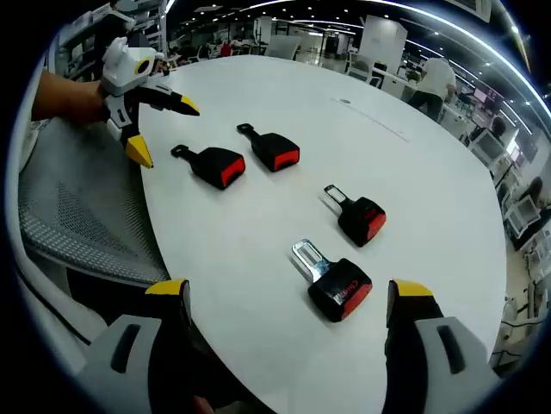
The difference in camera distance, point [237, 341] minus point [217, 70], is -56.0 cm.
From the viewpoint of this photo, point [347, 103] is 51.8 cm away.
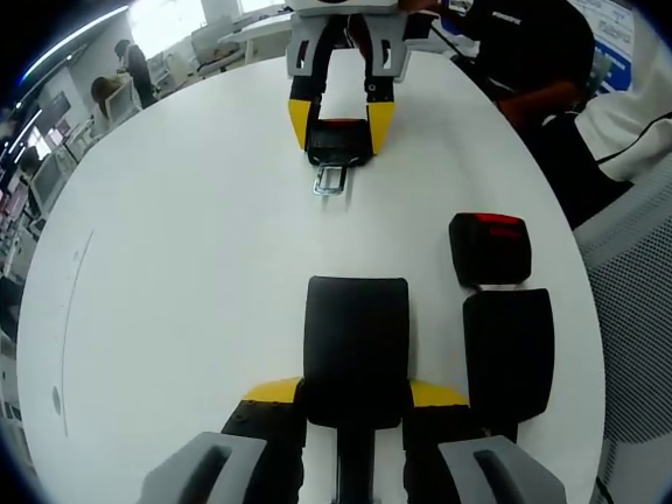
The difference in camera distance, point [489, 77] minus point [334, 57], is 22.1 cm.
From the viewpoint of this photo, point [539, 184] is 17.8 cm away.
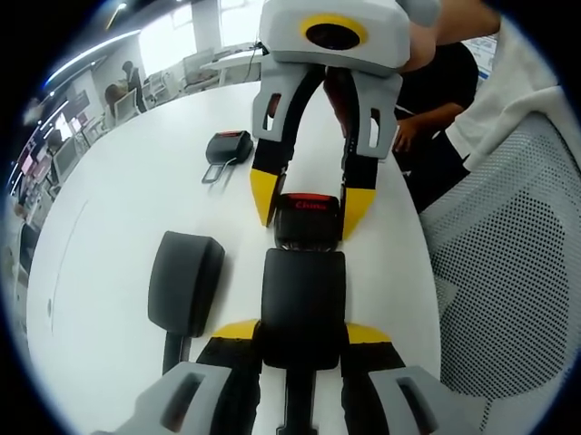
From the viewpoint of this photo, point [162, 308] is 10.1 cm away.
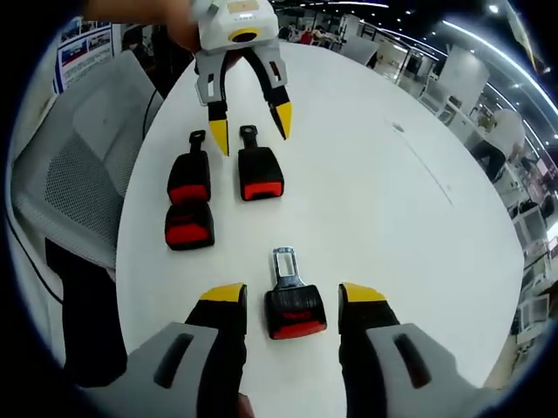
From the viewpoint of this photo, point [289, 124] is 21.7 cm away.
